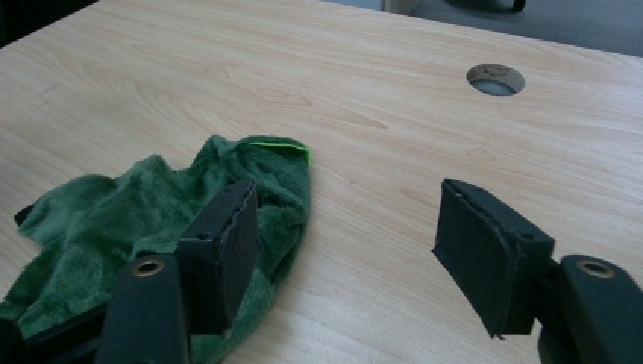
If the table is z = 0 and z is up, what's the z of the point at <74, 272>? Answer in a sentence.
It's 3.0cm up.
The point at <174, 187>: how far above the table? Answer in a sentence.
Its height is 1.8cm.
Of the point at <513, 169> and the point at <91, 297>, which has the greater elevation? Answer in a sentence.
The point at <91, 297> is higher.
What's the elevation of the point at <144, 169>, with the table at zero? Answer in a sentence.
Its height is 2.2cm.
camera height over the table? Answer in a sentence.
The camera is at 18.7cm.
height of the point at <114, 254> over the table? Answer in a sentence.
Its height is 2.5cm.
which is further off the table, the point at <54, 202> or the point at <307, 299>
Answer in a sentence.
The point at <54, 202> is higher.
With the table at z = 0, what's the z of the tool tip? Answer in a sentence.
The drop is 9.4cm.
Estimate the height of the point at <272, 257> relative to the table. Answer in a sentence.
It's 3.6cm up.
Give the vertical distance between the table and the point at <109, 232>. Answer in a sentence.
It's 2.7cm up.
